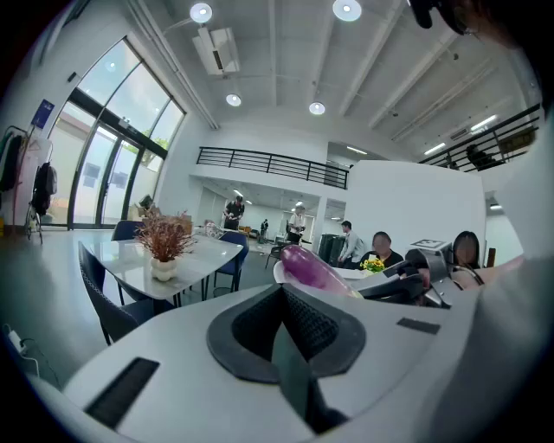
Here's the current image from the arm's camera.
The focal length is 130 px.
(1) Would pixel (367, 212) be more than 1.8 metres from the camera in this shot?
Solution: yes
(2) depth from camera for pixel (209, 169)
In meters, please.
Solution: 4.50
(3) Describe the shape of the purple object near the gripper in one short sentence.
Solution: It is elongated with a rounded end.
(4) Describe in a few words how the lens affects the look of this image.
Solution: Wide fisheye distortion with dark corners
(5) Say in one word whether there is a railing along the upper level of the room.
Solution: Yes
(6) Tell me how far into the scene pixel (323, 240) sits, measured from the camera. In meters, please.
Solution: 3.94
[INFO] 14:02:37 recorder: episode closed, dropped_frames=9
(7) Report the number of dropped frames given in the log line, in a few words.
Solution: 9 dropped frames
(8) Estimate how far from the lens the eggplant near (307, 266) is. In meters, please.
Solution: 0.20
